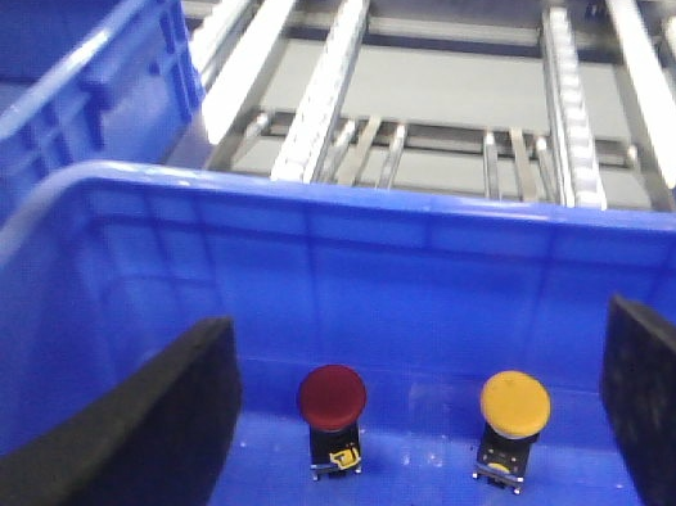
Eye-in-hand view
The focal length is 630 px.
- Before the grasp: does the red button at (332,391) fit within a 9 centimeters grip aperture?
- Yes.
